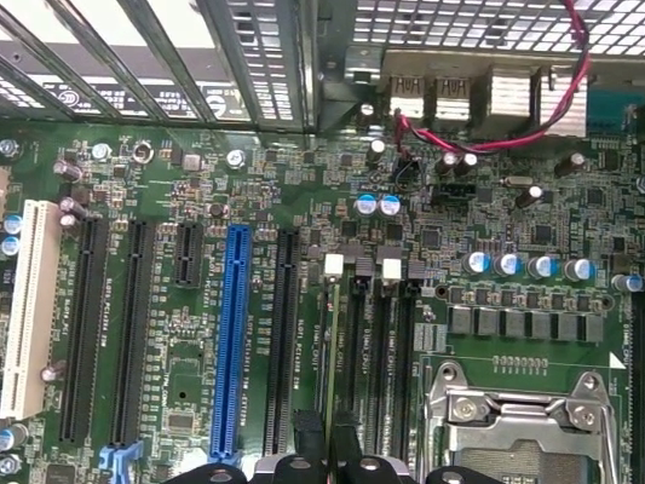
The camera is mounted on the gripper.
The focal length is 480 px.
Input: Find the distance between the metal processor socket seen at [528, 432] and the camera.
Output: About 185 millimetres.
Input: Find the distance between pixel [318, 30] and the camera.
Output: About 161 millimetres.
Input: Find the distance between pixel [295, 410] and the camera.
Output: About 191 millimetres.
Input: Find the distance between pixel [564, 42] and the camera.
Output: About 164 millimetres.
